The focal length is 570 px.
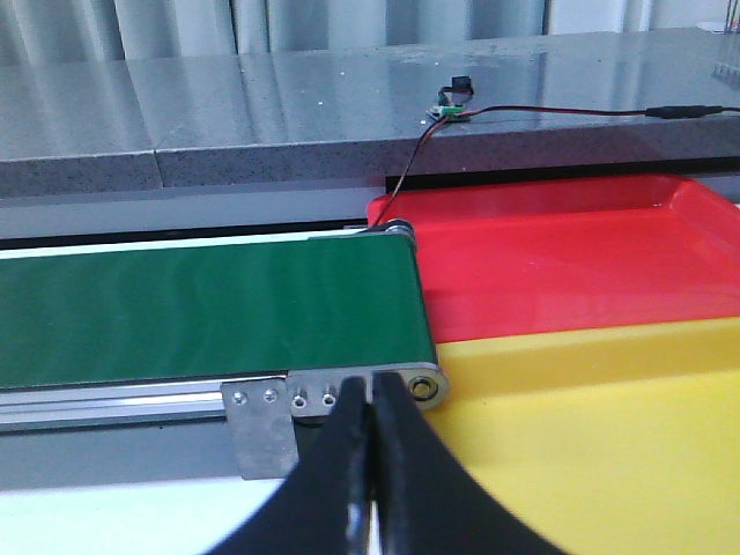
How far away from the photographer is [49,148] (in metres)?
0.57

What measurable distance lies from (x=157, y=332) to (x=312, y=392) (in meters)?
0.10

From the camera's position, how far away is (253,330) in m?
0.32

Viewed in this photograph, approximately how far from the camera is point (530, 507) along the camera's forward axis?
0.29 m

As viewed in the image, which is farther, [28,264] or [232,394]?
[28,264]

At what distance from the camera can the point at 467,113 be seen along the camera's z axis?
57.4cm

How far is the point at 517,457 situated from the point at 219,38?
38.97 inches

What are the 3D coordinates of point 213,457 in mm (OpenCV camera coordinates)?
(-89, 113, 334)

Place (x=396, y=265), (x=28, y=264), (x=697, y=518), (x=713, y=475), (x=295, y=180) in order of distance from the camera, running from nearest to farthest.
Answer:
(x=697, y=518)
(x=713, y=475)
(x=396, y=265)
(x=28, y=264)
(x=295, y=180)

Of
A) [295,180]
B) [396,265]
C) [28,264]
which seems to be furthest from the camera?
[295,180]

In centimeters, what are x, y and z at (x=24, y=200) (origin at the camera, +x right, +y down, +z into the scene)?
(-34.0, -6.3, 57.2)

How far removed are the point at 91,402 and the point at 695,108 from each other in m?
0.56

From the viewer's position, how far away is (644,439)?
1.057 feet

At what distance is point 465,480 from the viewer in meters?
0.07

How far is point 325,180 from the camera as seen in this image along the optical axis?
0.57 meters

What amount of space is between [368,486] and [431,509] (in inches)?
0.62

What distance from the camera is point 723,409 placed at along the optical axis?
0.34 meters

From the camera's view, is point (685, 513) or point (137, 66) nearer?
point (685, 513)

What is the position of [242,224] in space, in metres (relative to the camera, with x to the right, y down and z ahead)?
(-0.131, -0.041, 0.601)

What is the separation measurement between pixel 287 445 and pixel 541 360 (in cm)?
16.5

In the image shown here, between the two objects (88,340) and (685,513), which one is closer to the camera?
(685,513)

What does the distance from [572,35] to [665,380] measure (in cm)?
86.1

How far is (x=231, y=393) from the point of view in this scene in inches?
11.41
